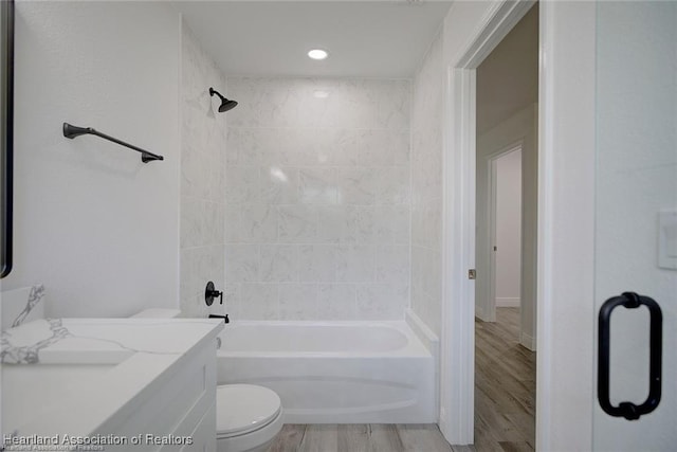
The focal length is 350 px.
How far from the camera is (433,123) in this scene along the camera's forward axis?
7.35ft

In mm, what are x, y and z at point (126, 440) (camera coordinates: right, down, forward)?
(-368, 373, 602)

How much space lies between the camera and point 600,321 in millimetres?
740

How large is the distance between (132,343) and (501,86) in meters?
3.37

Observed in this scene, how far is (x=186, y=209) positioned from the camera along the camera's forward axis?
2125 millimetres

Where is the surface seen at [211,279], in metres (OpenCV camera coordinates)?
(-0.94, 0.40, 2.55)

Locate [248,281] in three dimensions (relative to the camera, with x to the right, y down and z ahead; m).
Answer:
(-0.75, 0.46, 2.87)

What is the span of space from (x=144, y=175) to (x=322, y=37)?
1408 mm

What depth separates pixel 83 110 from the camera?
125 cm

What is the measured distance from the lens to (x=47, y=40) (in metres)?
1.09

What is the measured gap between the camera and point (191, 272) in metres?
2.21

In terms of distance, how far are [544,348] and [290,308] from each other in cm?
212

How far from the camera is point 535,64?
8.68 ft

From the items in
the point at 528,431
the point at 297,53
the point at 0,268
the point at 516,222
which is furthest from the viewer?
the point at 516,222

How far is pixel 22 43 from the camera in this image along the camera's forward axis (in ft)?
3.29

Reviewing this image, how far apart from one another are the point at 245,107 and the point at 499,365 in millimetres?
3076

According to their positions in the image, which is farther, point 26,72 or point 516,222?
point 516,222

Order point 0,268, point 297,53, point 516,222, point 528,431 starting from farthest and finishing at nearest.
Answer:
point 516,222, point 297,53, point 528,431, point 0,268

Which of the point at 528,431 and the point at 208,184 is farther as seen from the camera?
the point at 208,184

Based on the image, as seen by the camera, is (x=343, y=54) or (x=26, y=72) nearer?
(x=26, y=72)

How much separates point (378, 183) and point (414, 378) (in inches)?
58.6

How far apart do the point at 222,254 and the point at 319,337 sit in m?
1.03

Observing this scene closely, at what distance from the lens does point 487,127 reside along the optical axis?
171 inches
